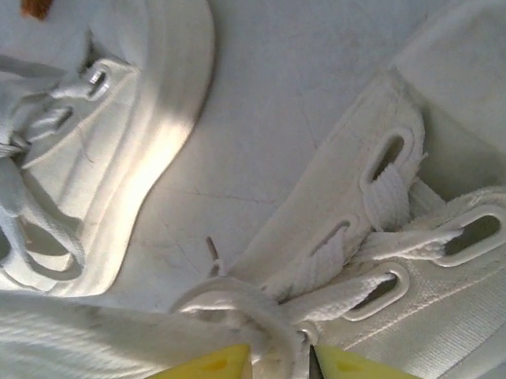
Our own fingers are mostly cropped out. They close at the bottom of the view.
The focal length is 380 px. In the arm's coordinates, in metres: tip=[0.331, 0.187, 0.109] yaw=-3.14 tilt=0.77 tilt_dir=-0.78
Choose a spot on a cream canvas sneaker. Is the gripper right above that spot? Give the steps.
Cream canvas sneaker: pixel (79, 143)
Spot straight below the gripper: (308, 352)
Gap right in the picture ≈ -0.172 m
Gap up in the picture ≈ 0.090 m
Picture right, in the arm's axes = (cos(yaw), sin(yaw)) = (cos(-3.14), sin(-3.14)) = (-1.000, -0.002)
Picture up, in the arm's axes = (-sin(yaw), cos(yaw)) = (0.002, -1.000)
Move = gap right · picture right + gap up · picture up = -0.172 · (-1.000, -0.002) + 0.090 · (0.002, -1.000) = (0.172, -0.090) m
Goal = tip + move = (0.331, 0.187) + (0.172, -0.090) = (0.503, 0.097) m
Distance to move = √(0.172² + (-0.090)²) = 0.194 m
Lined up (within 0.02 m)? 0.194 ≥ 0.02, so no
